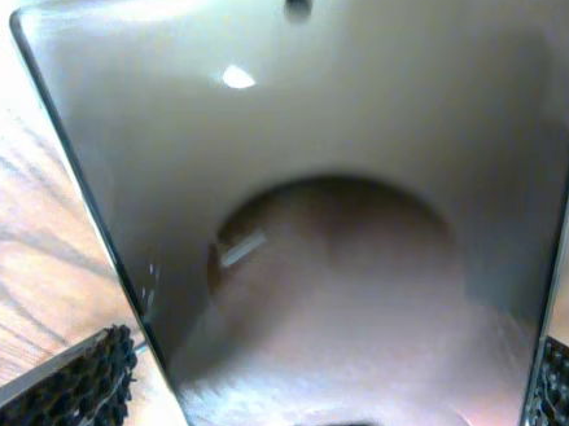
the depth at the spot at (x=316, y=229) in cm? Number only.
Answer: 21.3
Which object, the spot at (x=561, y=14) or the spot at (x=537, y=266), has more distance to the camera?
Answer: spot at (x=537, y=266)
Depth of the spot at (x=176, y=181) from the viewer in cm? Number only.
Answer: 18.6
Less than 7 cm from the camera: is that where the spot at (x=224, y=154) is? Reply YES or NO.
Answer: NO
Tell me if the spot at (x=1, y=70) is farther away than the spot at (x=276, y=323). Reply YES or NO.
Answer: NO
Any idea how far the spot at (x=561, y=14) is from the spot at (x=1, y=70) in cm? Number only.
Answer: 19.8
